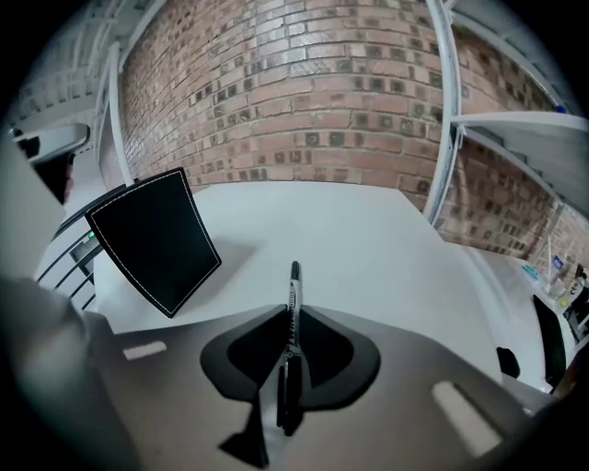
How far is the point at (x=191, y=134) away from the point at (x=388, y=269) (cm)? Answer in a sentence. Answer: The estimated distance from the point at (x=388, y=269) to the point at (x=191, y=134) is 92.8 centimeters.
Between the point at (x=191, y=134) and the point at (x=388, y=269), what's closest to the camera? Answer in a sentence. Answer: Comparing the point at (x=191, y=134) with the point at (x=388, y=269), the nearer to the camera is the point at (x=388, y=269).
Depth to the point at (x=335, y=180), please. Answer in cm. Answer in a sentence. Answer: The camera sees the point at (x=335, y=180) at a depth of 46.0 centimeters.
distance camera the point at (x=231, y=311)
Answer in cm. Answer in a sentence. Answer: In camera coordinates, the point at (x=231, y=311) has a depth of 12.3 centimeters.
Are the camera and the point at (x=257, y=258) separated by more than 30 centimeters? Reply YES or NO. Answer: NO.
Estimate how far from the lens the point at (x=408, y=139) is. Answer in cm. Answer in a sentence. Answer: The scene depth at the point at (x=408, y=139) is 30.4 centimeters.
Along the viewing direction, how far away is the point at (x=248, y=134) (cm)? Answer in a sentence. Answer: The z-distance from the camera to the point at (x=248, y=134) is 45.8 centimeters.
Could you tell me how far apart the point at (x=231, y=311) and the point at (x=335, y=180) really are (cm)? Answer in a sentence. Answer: Measured in 3D, the distance from the point at (x=231, y=311) to the point at (x=335, y=180) is 47.7 centimeters.
